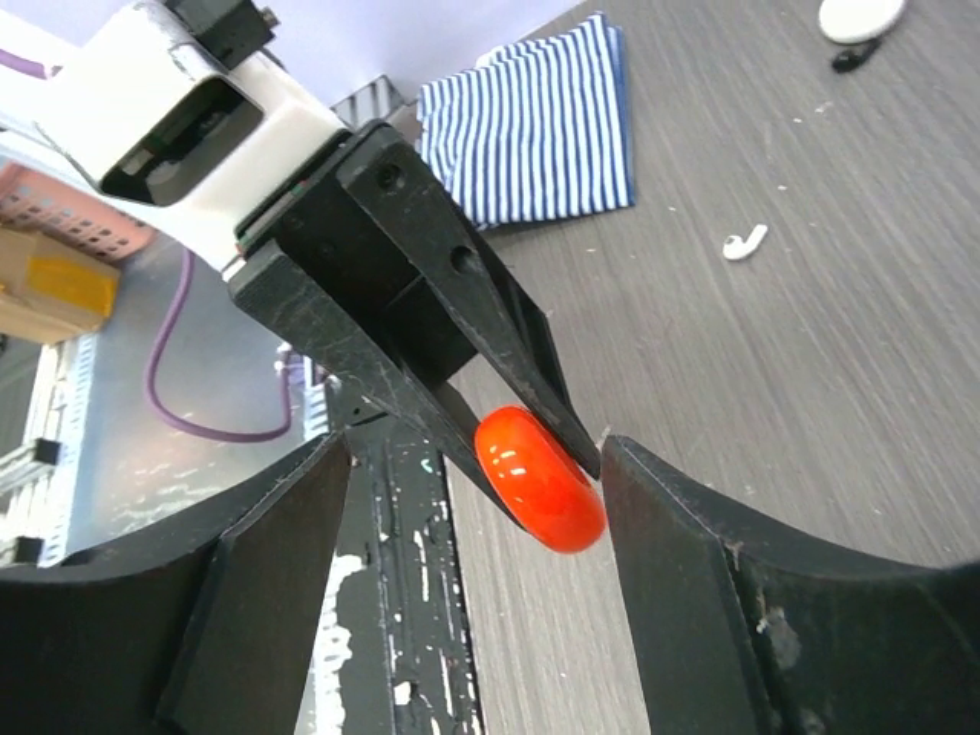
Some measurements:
| the red disc seen at (532, 473) width | 2 centimetres |
| the red disc seen at (532, 473) size along longest axis | 5 centimetres |
| the red disc seen at (532, 473) depth estimate | 16 centimetres |
